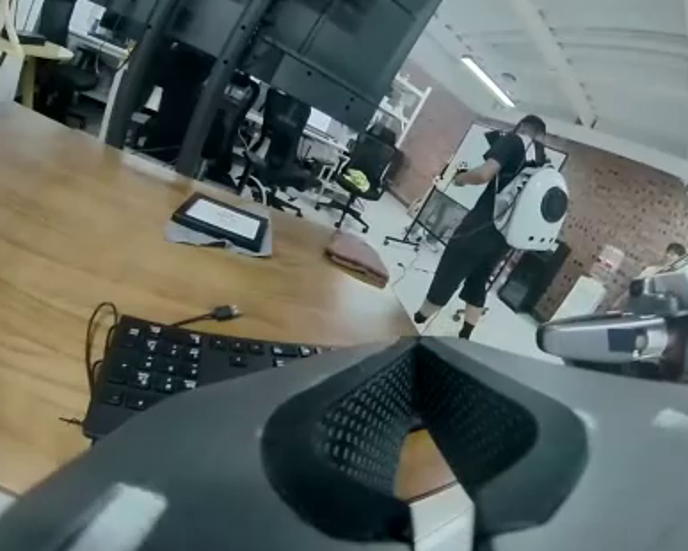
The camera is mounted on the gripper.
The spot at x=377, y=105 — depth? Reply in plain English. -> 743 millimetres or so.
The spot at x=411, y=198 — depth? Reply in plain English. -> 4517 millimetres or so.
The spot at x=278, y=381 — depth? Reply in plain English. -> 86 millimetres or so.
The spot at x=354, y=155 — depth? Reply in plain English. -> 2756 millimetres or so.
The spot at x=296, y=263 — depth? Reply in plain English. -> 492 millimetres or so.
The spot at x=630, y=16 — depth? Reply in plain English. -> 609 millimetres or so.
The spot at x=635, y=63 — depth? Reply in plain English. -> Estimated at 930 millimetres.
